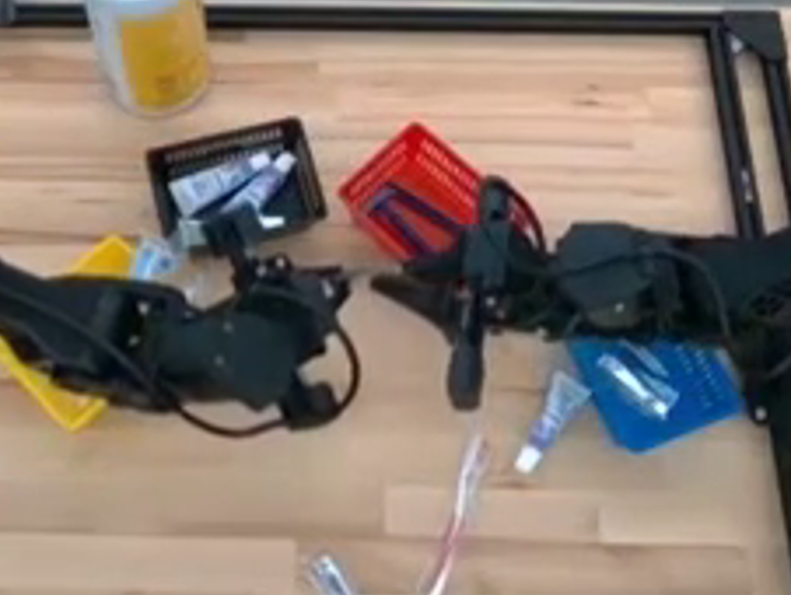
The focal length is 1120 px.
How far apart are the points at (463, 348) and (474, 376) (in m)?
0.022
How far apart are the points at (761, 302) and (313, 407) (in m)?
0.331
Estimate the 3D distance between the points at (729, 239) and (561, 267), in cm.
12.0
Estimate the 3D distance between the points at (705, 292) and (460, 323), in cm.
17.8
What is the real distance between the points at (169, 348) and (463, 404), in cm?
23.5
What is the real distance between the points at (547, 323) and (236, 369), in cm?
25.3
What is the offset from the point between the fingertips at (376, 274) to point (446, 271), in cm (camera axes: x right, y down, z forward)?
5.4, -0.4, -1.5
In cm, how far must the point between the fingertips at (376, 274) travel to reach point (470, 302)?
8.1
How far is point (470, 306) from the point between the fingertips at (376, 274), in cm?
8.2
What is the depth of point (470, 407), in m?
0.836
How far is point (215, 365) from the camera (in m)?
0.718
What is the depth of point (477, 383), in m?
0.810
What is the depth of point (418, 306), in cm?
88.6
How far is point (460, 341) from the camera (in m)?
0.821
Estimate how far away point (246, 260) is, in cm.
86.8
